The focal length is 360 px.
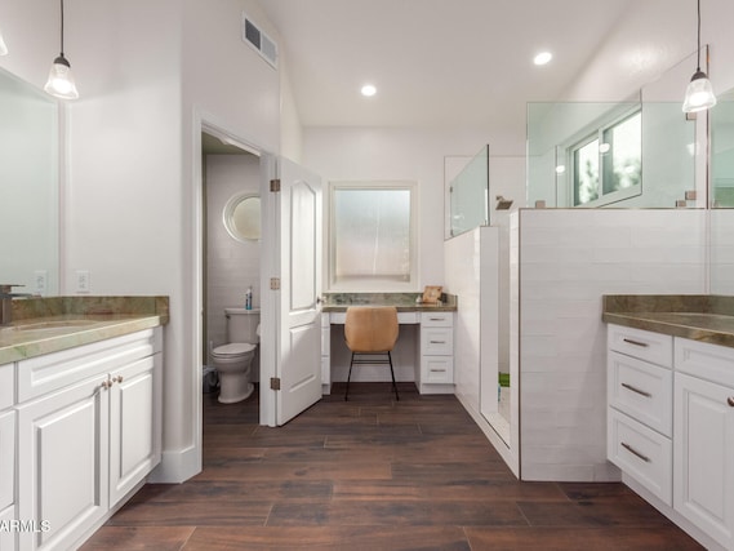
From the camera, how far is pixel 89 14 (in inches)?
76.6

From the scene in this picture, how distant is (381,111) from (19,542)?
376 centimetres

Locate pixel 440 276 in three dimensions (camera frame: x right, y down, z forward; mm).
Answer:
(801, 14, 3878)

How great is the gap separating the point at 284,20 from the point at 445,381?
10.7ft

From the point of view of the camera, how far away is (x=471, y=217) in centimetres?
311

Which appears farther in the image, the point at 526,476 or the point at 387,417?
the point at 387,417

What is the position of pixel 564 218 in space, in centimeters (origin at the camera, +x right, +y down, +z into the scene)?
(107, -31, 192)

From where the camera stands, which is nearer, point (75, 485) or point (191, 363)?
point (75, 485)

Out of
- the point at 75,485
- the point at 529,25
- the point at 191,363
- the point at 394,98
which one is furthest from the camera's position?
the point at 394,98

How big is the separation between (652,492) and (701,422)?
19.0 inches

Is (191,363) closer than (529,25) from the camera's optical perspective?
Yes

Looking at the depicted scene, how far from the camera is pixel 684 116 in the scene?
203 cm

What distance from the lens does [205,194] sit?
385cm

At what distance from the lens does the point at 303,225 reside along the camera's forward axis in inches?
117

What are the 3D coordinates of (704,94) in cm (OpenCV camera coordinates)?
(156, -83, 163)

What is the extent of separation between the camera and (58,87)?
1657 mm

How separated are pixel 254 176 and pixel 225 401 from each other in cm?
230

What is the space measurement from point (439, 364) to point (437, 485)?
4.88 ft

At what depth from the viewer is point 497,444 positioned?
89.8 inches

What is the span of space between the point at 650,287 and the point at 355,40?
2720 mm

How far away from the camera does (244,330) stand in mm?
3569

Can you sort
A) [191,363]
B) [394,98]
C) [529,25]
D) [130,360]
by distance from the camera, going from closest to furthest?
[130,360] → [191,363] → [529,25] → [394,98]

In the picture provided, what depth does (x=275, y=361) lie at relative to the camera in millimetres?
2673
